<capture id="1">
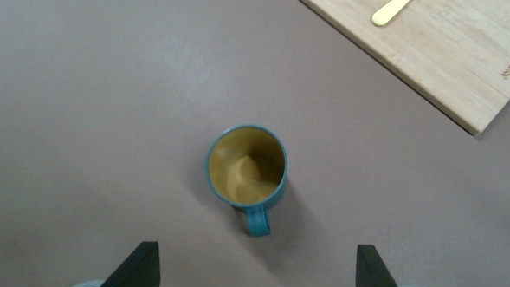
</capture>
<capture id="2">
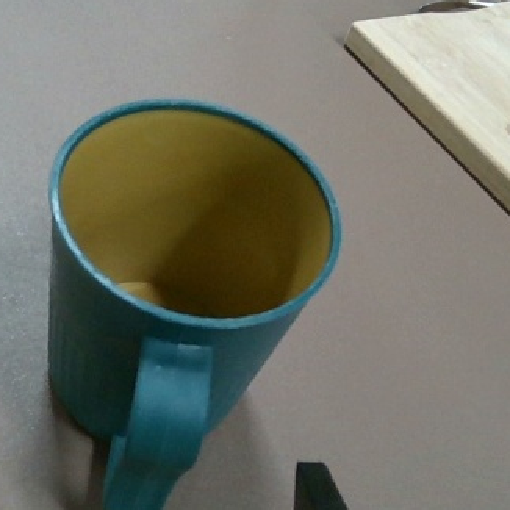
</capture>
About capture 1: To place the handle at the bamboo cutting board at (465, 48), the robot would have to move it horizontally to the right in the image.
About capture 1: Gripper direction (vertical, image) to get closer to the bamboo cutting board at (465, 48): up.
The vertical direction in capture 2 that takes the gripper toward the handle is up.
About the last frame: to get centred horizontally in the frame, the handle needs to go right.
